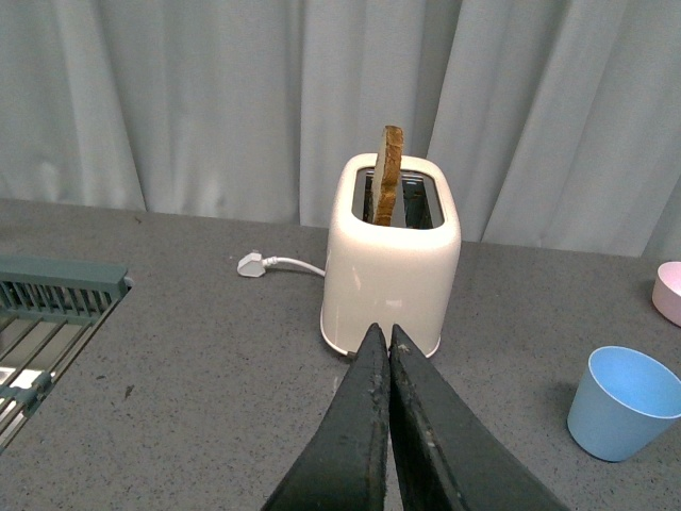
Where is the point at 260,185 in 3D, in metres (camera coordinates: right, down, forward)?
(-0.131, -0.124, 0.696)

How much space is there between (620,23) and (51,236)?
2.772 feet

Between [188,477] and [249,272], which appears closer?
[188,477]

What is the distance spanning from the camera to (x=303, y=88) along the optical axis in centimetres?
59.4

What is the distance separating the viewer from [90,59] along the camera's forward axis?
0.588 m

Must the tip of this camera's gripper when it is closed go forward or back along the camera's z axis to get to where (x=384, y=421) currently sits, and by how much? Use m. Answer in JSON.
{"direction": "back", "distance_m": 0.031}

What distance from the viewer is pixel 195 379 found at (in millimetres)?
437

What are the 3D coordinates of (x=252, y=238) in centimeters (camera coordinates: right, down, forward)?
(-13.8, -3.6, 67.4)

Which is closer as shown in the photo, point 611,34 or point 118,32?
point 611,34

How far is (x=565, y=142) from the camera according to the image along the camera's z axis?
0.589 meters

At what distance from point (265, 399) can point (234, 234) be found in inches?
13.13

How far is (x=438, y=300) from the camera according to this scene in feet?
1.371

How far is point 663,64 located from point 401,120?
33.6 centimetres

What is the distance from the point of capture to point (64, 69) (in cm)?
61.3

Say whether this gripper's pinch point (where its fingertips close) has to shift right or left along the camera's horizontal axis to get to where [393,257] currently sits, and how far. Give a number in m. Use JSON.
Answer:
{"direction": "right", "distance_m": 0.038}

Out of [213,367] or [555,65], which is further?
[555,65]

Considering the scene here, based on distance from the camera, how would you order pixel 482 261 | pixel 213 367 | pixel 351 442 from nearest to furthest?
1. pixel 351 442
2. pixel 213 367
3. pixel 482 261

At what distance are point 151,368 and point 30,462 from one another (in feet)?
0.406

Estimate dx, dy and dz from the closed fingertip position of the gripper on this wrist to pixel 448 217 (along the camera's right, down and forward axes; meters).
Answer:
(0.095, -0.061, 0.312)

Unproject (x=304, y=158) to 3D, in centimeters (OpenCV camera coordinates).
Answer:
(-5.4, -16.0, 65.4)

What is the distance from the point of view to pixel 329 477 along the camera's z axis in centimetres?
5.8

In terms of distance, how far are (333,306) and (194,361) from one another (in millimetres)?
164

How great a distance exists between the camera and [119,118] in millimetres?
640

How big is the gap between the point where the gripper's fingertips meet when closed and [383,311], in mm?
319

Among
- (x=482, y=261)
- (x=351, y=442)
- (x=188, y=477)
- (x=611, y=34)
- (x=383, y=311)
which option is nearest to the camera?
(x=351, y=442)

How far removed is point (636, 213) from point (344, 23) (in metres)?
0.523

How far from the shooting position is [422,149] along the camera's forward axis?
0.643 metres
